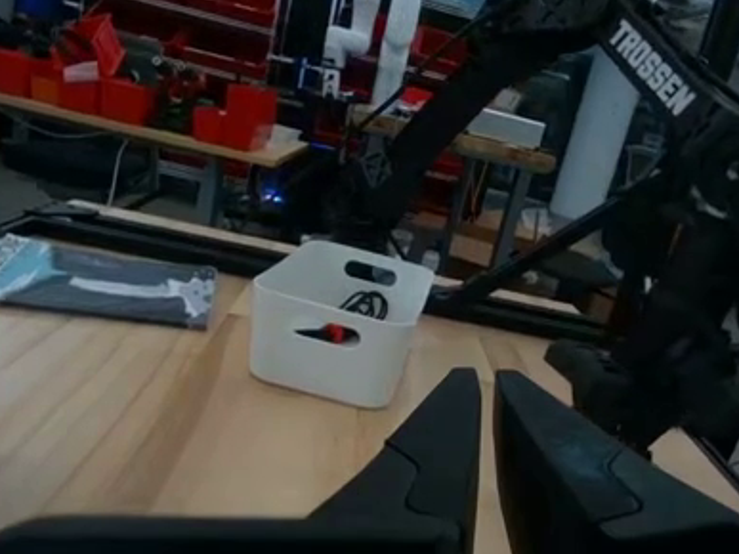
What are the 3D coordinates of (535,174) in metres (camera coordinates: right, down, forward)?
(0.682, -0.417, 2.478)

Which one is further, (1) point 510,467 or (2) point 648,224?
(2) point 648,224

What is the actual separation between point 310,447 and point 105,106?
6.617 ft

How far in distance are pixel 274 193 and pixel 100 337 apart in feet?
6.841

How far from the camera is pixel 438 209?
10.557 ft

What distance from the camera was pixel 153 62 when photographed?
218.4 centimetres

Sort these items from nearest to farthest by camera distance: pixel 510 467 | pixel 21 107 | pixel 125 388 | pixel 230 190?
pixel 510 467, pixel 125 388, pixel 21 107, pixel 230 190

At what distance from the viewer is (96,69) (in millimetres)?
2132

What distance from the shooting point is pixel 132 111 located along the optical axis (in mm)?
2164

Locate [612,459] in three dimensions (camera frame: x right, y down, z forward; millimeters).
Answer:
(28, 21, 69)

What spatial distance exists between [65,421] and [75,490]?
0.242ft

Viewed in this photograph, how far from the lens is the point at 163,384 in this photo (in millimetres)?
494

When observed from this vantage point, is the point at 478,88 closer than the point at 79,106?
Yes

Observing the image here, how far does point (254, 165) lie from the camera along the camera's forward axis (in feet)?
6.953

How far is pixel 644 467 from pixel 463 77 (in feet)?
1.881

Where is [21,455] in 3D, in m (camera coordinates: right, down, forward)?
(-0.204, 0.106, 0.385)

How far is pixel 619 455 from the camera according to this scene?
0.228 ft

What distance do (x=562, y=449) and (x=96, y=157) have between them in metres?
3.030

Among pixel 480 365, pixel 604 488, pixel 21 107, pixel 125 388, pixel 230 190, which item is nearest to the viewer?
pixel 604 488

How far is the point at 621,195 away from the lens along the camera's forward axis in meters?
0.755

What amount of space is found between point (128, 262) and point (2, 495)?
0.392 m

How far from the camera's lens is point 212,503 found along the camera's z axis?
0.375 m

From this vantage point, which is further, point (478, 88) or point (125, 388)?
point (478, 88)
